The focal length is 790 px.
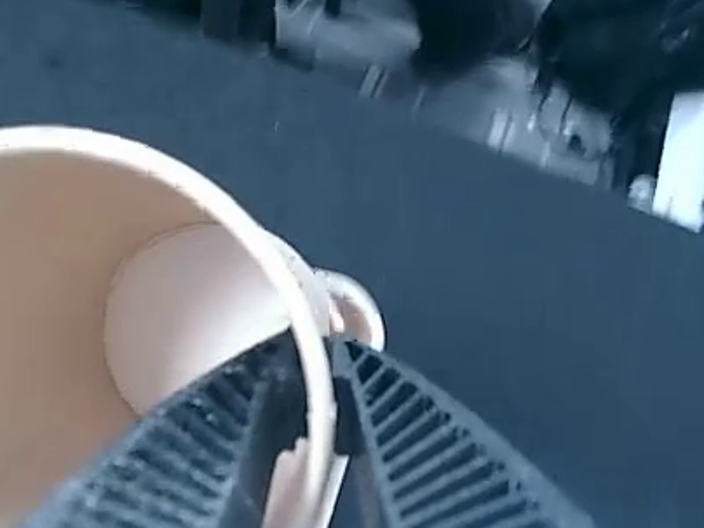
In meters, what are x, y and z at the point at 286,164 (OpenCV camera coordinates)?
(-0.032, -0.049, 0.387)

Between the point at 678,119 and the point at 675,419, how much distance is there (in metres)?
0.94

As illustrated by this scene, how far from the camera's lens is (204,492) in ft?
0.31

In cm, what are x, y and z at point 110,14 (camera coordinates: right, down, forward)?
(-12.6, -13.0, 40.8)

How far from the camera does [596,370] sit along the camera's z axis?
36.9 centimetres

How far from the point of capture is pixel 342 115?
40.3 centimetres

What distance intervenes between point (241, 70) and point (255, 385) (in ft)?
1.04

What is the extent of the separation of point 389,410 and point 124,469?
0.04 m

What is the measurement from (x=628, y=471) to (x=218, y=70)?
273 millimetres

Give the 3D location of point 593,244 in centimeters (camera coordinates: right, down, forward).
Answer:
(12.1, -1.0, 39.5)

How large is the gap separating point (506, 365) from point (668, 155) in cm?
92.5

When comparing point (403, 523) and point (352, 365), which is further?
point (352, 365)

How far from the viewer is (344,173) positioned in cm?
39.0

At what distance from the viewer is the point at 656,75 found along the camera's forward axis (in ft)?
3.96

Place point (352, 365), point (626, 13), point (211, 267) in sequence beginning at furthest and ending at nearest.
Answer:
point (626, 13) → point (211, 267) → point (352, 365)

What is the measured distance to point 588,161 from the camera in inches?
53.25

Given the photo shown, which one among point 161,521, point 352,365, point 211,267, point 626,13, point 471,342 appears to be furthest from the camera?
point 626,13

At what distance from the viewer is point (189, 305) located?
0.19 m

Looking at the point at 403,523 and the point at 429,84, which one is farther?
the point at 429,84

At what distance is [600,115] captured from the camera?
1.36 meters

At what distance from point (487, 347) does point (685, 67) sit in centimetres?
97.3

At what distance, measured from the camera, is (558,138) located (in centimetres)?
136.6

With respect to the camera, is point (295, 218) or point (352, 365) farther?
point (295, 218)
